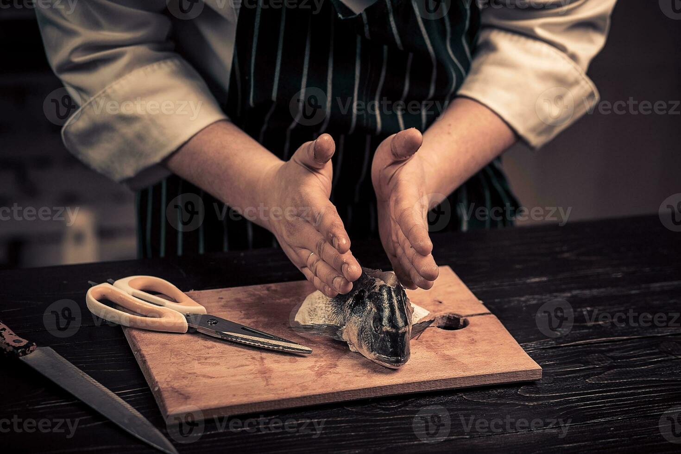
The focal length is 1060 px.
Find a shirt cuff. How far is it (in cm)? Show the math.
Pixel: (141, 122)
Endpoints: (78, 157), (205, 85)
Span in pixels = √((205 − 78)² + (157 − 85)²) = 146 px
Real span ≈ 15.5 cm
Depth = focal length × real span / span in pixels = 1060 × 15.5 / 146 = 112.5 cm
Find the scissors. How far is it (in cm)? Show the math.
Pixel: (173, 312)
Endpoints: (89, 290), (310, 351)
Span in pixels = √((310 − 89)² + (351 − 290)²) = 229 px
Real span ≈ 20.0 cm
Depth = focal length × real span / span in pixels = 1060 × 20.0 / 229 = 92.6 cm
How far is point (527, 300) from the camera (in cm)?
102.3
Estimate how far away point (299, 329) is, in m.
0.93
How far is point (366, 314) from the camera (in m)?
0.89
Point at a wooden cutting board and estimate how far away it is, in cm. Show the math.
Pixel: (327, 361)
Endpoints: (140, 365), (515, 344)
Span in pixels = √((515 − 140)² + (365 − 344)²) = 376 px
Real span ≈ 30.8 cm
Depth = focal length × real span / span in pixels = 1060 × 30.8 / 376 = 86.8 cm
